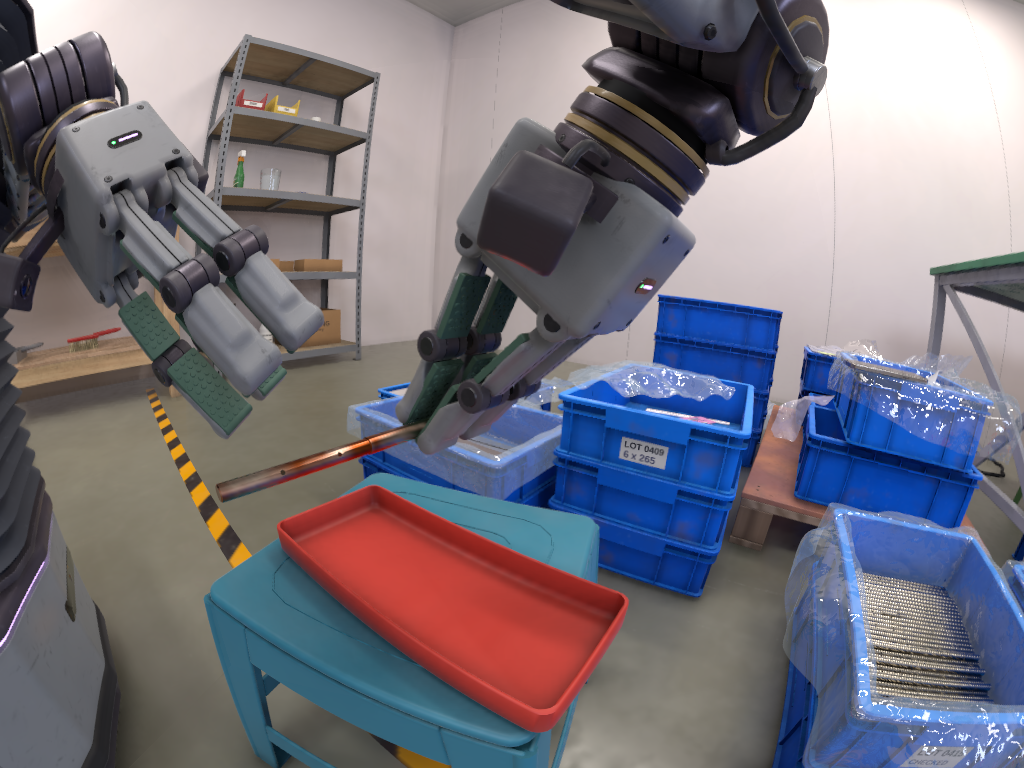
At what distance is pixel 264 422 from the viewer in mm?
1247

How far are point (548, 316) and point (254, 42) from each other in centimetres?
242.6

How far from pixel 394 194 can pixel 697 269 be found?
7.135 feet

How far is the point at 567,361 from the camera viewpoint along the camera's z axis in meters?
2.686

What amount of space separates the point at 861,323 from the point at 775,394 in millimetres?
628

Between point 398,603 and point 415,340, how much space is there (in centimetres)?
311.2

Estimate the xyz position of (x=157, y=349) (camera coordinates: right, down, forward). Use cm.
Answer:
(-17.6, -1.7, 15.3)

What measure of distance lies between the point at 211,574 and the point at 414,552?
526 millimetres

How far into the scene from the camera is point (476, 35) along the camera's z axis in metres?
2.631

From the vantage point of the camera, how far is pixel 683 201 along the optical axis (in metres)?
0.143

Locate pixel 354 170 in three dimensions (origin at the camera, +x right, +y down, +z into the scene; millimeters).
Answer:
(-1088, -1475, 2472)

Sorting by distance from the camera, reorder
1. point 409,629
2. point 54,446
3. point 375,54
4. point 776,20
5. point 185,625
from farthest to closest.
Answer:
point 375,54
point 54,446
point 185,625
point 409,629
point 776,20

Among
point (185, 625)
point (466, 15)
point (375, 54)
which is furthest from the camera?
point (466, 15)

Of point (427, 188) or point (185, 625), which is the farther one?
point (427, 188)

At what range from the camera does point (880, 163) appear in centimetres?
133.3

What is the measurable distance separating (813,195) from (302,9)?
3.332 m

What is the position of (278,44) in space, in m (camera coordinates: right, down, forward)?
(-1.213, -1.764, 1.402)

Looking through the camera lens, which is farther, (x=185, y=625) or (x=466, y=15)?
(x=466, y=15)

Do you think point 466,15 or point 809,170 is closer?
point 809,170

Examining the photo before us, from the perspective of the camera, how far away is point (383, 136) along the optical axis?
257.3 cm

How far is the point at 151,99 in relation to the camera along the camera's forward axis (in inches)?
48.88

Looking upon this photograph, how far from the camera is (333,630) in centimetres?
21.5

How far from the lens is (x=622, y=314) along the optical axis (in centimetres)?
16.8
